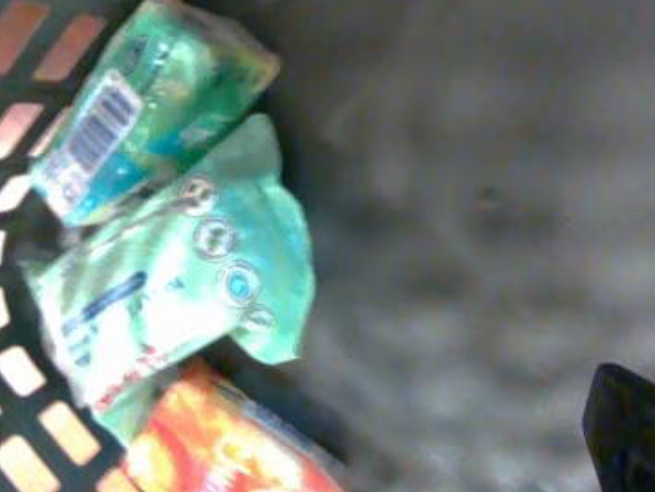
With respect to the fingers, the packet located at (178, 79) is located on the left.
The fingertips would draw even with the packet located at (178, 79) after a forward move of 9.9 centimetres.
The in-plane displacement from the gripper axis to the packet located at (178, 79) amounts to 3.3 centimetres to the left and 2.5 centimetres up.
